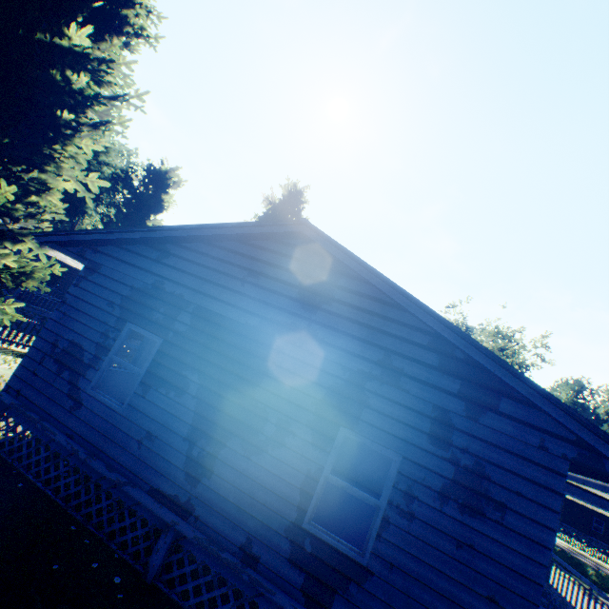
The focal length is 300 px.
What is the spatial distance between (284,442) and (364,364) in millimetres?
1922

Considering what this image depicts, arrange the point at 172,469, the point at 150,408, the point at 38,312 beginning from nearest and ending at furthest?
the point at 172,469, the point at 150,408, the point at 38,312

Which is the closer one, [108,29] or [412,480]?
[412,480]

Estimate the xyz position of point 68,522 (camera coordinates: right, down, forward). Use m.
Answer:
(-4.18, 3.86, 5.38)

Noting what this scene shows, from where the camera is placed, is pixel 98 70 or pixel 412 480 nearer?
pixel 412 480

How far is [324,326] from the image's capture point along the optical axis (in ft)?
18.7

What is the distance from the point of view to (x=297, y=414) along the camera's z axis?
5297 mm

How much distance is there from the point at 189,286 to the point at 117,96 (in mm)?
8227

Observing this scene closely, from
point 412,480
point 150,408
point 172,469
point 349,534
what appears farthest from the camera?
point 349,534

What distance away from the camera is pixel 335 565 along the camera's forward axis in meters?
4.48

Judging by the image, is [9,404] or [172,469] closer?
[172,469]

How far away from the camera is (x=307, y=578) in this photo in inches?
177

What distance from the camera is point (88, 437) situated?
5.97 m

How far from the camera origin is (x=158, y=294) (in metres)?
6.74

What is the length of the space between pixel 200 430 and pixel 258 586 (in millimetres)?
2469

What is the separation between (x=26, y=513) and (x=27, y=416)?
1.94 meters

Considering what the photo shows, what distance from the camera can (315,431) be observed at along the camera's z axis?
5.14m

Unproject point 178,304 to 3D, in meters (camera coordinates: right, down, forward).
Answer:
(-2.71, 0.01, 6.54)

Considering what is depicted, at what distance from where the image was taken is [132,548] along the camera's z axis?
521 cm

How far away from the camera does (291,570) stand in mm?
4574

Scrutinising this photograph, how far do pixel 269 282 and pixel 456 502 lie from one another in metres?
4.81

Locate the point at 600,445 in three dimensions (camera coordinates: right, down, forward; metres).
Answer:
(3.80, 1.81, 3.90)

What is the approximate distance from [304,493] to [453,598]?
7.71 ft
